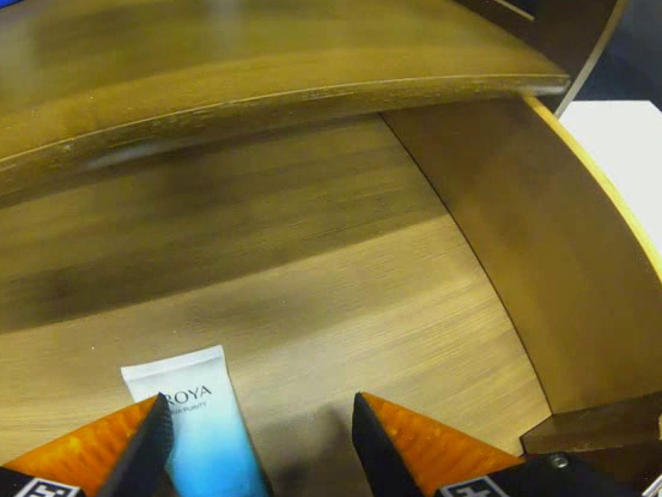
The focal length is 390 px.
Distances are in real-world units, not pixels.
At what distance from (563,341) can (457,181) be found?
119 mm

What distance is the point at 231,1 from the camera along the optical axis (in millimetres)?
138

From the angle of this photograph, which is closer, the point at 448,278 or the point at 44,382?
the point at 44,382

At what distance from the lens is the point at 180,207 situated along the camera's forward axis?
0.203 meters

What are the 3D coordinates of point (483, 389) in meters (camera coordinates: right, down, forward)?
(0.083, 0.083, 0.183)

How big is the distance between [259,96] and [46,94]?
7.0cm

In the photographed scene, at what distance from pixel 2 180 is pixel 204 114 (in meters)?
0.059

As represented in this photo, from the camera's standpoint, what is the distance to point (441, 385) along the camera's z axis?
0.181m

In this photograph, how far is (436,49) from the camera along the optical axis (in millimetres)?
131

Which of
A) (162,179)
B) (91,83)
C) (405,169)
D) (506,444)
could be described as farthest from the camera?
(405,169)

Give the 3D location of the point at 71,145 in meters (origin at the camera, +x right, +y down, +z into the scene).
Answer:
(-0.065, -0.030, 0.080)

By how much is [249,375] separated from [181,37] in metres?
0.163

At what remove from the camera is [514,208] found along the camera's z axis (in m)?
0.187

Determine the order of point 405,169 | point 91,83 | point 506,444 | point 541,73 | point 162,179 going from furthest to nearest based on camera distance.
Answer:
point 405,169 > point 162,179 > point 506,444 > point 541,73 > point 91,83

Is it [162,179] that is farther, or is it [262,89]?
[162,179]

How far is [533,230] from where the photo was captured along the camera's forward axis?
0.179 metres

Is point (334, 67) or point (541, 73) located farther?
point (541, 73)

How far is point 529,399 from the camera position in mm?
184

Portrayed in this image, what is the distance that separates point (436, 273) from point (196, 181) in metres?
0.148

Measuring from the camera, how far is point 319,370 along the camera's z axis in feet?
0.571

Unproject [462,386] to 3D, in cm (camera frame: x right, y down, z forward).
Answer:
(7.0, 8.0, 18.2)

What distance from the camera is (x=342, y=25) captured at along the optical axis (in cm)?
13.2

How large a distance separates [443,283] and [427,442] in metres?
0.117
